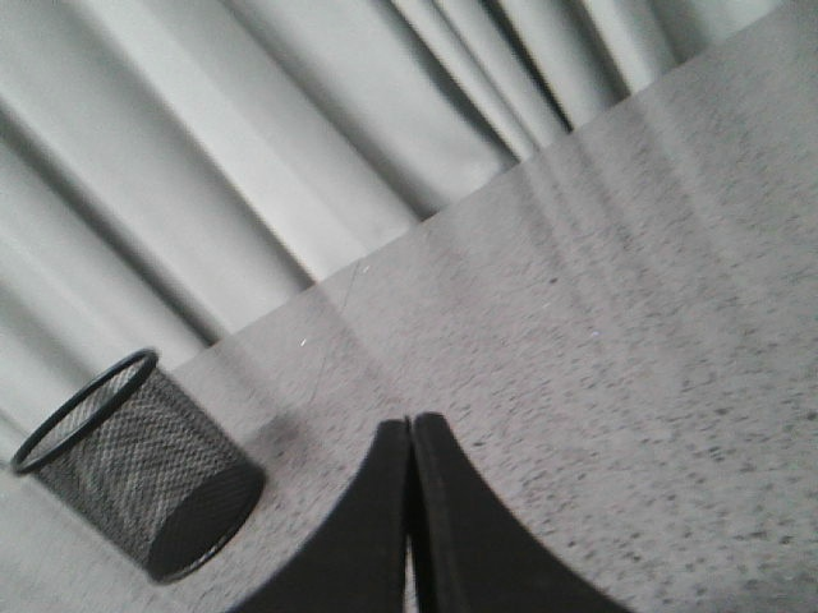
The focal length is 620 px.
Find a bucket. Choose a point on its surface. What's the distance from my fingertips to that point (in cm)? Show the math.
Where the fingertips would meet: pixel (417, 463), depth: about 11.7 cm
Bucket: pixel (134, 466), depth: about 31.0 cm
Ahead = object depth - fingertip depth = 31.0 - 11.7 = 19.3 cm
Right of the fingertips: about -13.8 cm
Down from the fingertips: about 5.3 cm
Total distance = sqrt(ahead^2 + right^2 + down^2) = sqrt(19.3^2 + (-13.8)^2 + 5.3^2) = 24.3 cm
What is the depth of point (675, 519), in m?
0.188
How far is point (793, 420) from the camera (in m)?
0.192
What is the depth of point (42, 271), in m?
0.671
